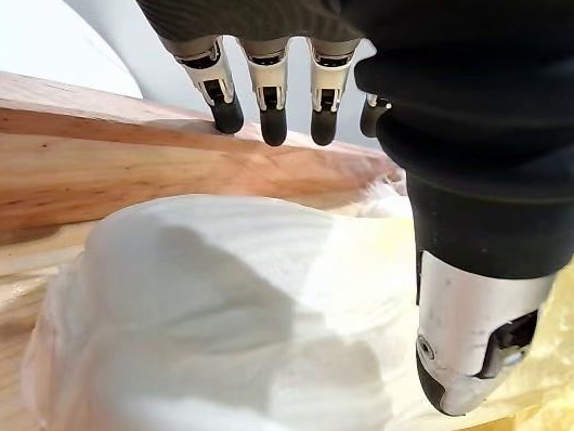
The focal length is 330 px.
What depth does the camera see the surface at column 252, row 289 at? 10.6 centimetres
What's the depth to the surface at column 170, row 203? 11.2 centimetres
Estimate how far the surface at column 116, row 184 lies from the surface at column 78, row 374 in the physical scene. 7.9 centimetres
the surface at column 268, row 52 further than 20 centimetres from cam nope
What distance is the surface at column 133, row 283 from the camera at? 9.7 centimetres
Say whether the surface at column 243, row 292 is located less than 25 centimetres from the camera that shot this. yep
